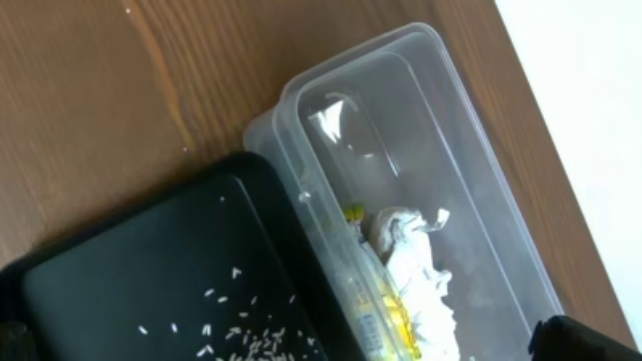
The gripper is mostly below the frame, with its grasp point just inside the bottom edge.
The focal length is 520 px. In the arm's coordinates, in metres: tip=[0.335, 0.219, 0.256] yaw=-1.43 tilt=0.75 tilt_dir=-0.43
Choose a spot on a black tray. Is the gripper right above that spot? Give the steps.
Black tray: at (124, 279)
Where the gripper would land: (87, 272)
Gap right in the image ~ 0.023 m
Gap up in the image ~ -0.004 m
Image right, in the arm's axes = (cos(yaw), sin(yaw)) = (cos(-1.43), sin(-1.43)) = (0.140, -0.990)
Image up, in the arm's axes = (-sin(yaw), cos(yaw)) = (0.990, 0.140)
Move = gap right * image right + gap up * image up = 0.023 * (0.140, -0.990) + (-0.004) * (0.990, 0.140) = (-0.001, -0.023) m
Target = tip + move = (0.335, 0.219) + (-0.001, -0.023) = (0.334, 0.196) m
Distance to move = sqrt((-0.001)**2 + (-0.023)**2) = 0.023 m
Lined up (within 0.02 m)? 0.023 >= 0.02, so no
